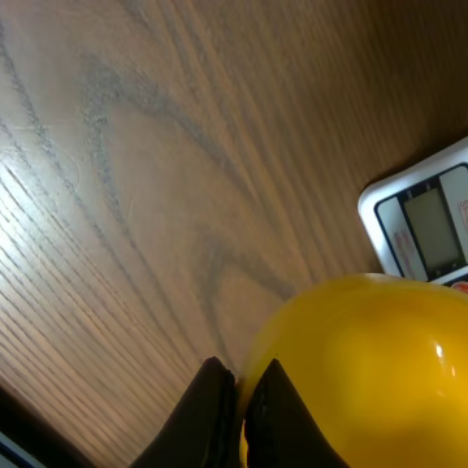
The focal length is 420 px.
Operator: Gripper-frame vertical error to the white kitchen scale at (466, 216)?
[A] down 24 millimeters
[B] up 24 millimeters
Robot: [A] down 24 millimeters
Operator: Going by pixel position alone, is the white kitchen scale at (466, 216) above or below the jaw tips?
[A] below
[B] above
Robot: [B] above
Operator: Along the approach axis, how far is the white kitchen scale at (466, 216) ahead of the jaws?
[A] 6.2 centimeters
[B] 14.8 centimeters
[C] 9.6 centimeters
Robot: [B] 14.8 centimeters
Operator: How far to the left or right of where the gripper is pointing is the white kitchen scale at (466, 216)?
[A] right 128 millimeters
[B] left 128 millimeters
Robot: [A] right 128 millimeters
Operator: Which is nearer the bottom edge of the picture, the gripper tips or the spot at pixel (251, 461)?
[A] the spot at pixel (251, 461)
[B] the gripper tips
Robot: [A] the spot at pixel (251, 461)
